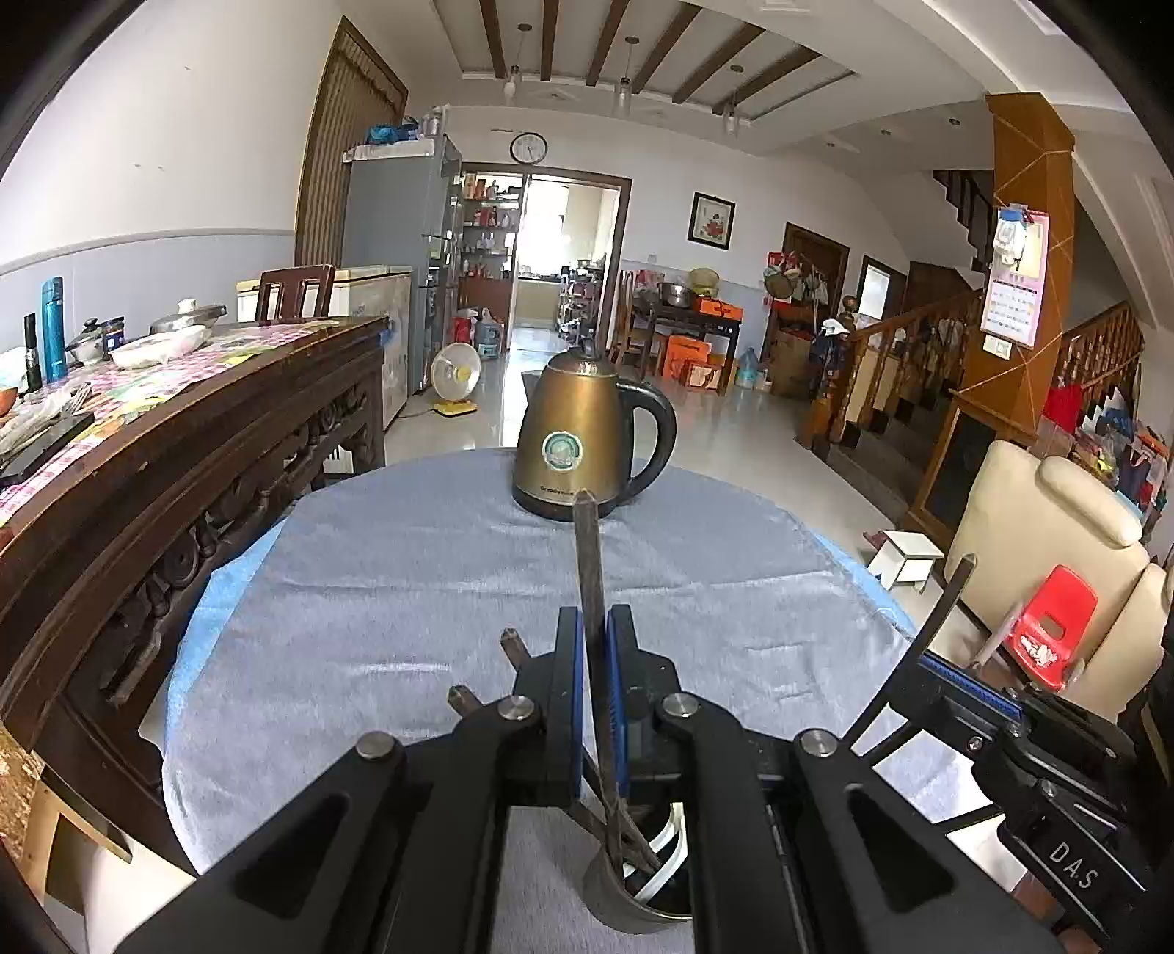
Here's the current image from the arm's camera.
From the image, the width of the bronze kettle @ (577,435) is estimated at twenty centimetres.
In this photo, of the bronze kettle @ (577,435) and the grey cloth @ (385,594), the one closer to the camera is the grey cloth.
